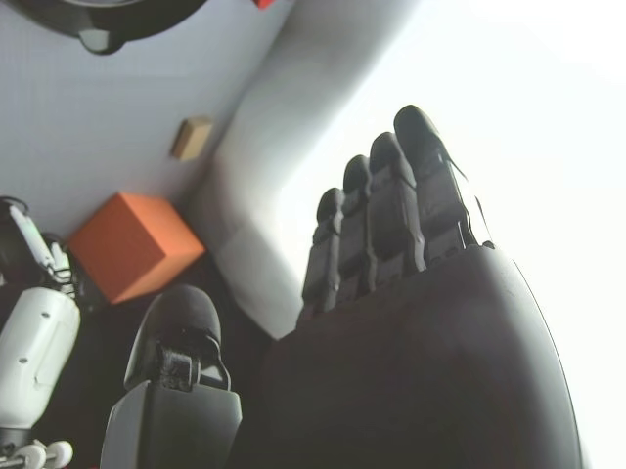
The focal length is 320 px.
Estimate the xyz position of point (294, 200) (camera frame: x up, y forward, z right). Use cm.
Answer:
(7.5, 49.2, -6.1)

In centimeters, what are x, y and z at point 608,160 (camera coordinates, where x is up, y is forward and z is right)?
(9.4, 33.4, 28.9)

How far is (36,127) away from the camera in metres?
0.255

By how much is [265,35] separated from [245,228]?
0.287m

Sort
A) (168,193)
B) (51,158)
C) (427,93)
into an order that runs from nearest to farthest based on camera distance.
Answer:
(51,158)
(427,93)
(168,193)

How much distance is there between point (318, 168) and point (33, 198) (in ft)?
1.044

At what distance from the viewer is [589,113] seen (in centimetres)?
32.4

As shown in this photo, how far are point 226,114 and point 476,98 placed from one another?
1.034 ft

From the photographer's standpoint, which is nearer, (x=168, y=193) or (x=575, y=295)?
(x=575, y=295)

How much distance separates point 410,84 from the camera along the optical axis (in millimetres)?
371

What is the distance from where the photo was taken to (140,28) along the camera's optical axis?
8.99 inches

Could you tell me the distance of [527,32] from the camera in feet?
1.028

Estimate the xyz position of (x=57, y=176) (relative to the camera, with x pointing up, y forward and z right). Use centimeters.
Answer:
(7.3, 31.4, -27.5)

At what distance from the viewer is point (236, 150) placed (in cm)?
48.4

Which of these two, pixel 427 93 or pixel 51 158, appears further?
pixel 427 93

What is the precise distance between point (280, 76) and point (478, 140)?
10.05 inches

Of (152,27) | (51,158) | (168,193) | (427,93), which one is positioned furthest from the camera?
(168,193)

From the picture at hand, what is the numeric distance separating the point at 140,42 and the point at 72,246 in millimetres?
296

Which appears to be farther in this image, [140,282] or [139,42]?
[140,282]

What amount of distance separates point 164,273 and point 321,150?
0.286 metres

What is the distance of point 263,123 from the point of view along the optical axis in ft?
1.468

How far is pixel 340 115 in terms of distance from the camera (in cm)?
41.2

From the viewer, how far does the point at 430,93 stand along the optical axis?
0.368m
